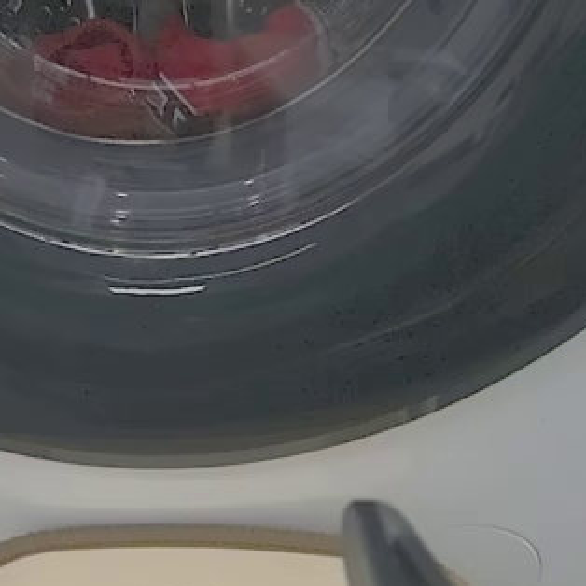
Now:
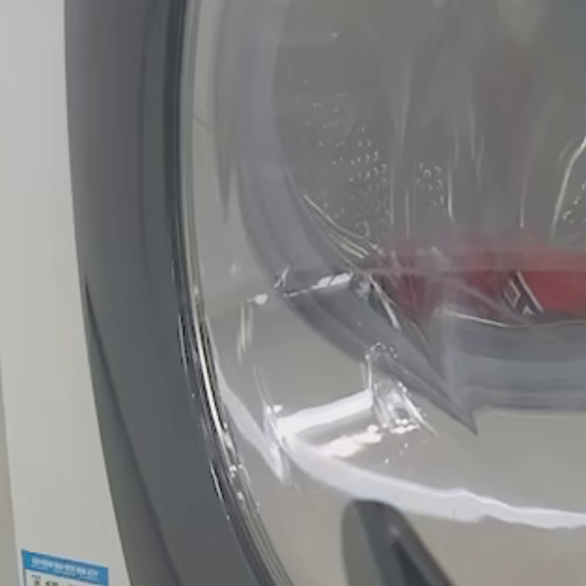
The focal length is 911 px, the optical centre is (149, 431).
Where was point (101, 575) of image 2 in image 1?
out of view
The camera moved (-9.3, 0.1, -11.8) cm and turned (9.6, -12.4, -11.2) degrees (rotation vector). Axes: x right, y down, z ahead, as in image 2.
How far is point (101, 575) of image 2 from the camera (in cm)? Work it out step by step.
In image 1: out of view, so can't triangulate
Estimated depth ≈ 61.6 cm
